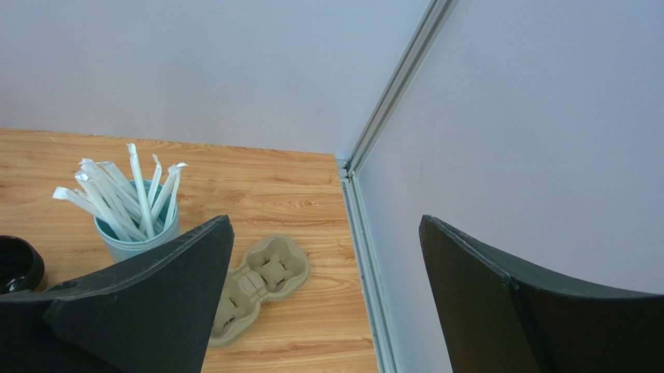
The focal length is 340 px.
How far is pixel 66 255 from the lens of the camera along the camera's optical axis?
547 mm

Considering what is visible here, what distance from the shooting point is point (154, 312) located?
0.08 meters

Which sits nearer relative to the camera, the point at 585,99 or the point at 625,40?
the point at 625,40

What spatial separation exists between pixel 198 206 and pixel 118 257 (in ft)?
0.66

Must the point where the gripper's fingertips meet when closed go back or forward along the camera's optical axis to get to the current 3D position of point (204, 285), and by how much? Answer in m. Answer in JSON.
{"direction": "back", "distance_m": 0.034}

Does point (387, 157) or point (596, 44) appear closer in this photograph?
point (596, 44)

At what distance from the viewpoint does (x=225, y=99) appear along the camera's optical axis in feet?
2.21

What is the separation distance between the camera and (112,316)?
6.8cm

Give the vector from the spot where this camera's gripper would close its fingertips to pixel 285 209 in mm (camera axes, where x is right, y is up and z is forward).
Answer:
(-91, -34, 576)

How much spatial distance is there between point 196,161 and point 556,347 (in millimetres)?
749

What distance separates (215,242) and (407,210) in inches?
22.29

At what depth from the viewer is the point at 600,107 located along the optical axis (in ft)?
1.13

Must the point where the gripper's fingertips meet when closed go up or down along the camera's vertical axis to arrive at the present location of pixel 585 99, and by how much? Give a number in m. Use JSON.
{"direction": "up", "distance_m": 0.111}

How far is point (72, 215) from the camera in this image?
0.59m

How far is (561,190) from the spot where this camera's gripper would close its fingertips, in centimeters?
35.5

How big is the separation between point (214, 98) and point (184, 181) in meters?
0.18

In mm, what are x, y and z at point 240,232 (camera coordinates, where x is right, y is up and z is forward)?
(-172, -93, 663)

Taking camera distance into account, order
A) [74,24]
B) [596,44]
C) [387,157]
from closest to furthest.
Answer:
[596,44], [74,24], [387,157]

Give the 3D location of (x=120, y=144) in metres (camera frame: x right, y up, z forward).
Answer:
(-0.438, 0.087, 0.699)

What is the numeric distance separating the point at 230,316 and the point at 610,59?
1.964 feet

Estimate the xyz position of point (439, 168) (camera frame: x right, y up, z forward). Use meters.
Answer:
(0.193, 0.029, 0.581)

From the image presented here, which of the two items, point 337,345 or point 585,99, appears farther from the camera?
point 337,345

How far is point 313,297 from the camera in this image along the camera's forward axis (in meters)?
0.63

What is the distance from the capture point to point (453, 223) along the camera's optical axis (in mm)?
539

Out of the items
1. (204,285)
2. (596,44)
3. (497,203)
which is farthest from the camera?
(497,203)

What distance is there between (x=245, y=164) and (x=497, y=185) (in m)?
0.52

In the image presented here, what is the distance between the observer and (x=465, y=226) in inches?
20.28
